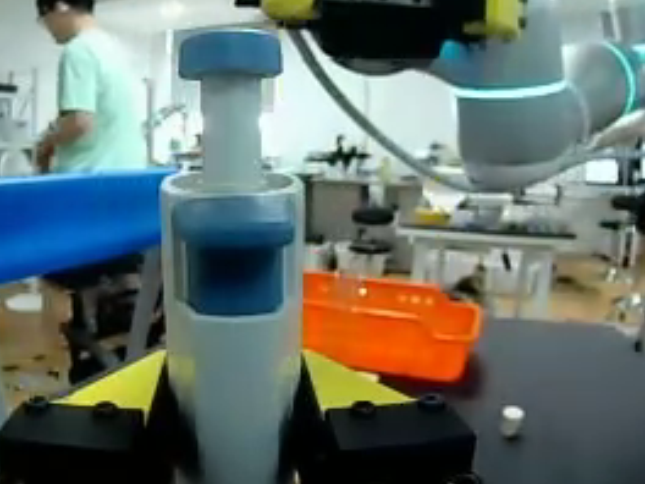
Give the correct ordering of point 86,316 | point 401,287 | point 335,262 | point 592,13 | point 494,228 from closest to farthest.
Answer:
1. point 401,287
2. point 86,316
3. point 494,228
4. point 335,262
5. point 592,13

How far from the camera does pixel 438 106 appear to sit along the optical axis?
510.8 cm

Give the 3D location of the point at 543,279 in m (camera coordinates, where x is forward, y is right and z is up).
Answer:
(1.852, 0.843, -0.165)

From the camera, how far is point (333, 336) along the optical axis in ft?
2.257

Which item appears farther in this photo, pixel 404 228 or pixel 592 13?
pixel 592 13

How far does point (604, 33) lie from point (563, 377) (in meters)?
5.223

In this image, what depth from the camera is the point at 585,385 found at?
0.619 metres

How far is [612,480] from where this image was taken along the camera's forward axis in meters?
0.411

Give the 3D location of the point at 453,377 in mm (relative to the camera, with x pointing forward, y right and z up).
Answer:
(650, 173, -179)

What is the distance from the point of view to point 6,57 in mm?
4180

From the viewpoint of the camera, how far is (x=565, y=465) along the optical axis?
0.447 metres

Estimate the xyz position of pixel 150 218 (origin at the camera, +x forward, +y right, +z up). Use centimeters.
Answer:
(43.0, -14.8, 1.8)

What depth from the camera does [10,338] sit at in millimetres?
2330

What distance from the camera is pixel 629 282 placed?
149.50 inches

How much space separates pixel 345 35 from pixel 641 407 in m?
0.592

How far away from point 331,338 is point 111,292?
1014 mm

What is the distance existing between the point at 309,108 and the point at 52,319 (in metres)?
3.795

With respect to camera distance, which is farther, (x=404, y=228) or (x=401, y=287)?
(x=404, y=228)

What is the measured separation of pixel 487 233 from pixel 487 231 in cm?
2.4

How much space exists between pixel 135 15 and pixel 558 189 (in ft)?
14.942

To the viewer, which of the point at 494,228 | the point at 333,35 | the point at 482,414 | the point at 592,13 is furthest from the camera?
the point at 592,13

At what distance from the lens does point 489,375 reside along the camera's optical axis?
2.205 ft

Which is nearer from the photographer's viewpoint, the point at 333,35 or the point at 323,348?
the point at 333,35
